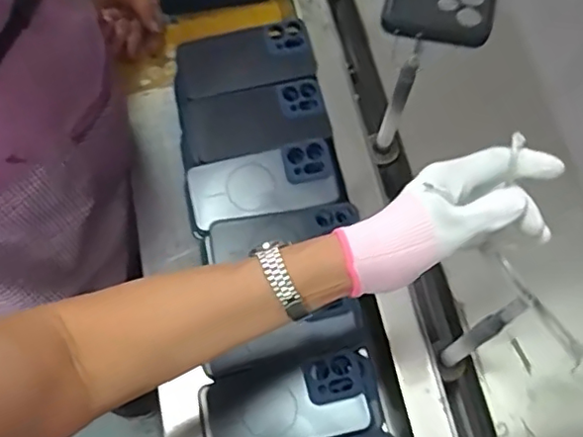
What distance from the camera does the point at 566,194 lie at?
2.309ft

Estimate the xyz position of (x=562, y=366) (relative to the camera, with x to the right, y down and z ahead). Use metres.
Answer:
(0.290, 0.160, 0.655)

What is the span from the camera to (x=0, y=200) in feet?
2.00

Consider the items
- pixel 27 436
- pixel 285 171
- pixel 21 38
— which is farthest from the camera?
pixel 285 171

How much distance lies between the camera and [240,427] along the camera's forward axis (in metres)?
0.56

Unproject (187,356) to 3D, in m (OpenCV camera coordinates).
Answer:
(-0.070, 0.093, 0.395)

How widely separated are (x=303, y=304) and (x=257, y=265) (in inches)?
1.63

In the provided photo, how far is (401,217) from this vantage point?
0.41m

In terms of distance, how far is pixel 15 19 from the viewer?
1.756 ft

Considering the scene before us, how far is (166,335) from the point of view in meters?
0.38

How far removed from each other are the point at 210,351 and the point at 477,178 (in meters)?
0.22

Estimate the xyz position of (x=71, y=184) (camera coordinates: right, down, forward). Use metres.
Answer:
(-0.240, -0.037, 0.647)

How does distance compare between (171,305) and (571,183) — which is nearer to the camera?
(171,305)

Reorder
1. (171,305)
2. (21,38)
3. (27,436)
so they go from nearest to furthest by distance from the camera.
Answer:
(27,436)
(171,305)
(21,38)

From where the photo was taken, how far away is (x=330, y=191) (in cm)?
66.4

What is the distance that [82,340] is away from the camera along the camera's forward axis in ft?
1.20

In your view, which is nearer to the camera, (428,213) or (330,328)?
(428,213)

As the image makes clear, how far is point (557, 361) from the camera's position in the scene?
66.1 cm

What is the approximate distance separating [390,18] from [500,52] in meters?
0.33

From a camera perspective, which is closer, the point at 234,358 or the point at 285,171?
the point at 234,358

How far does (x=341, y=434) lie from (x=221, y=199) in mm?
275

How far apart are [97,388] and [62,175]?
0.34 meters

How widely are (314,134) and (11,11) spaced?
1.076 ft
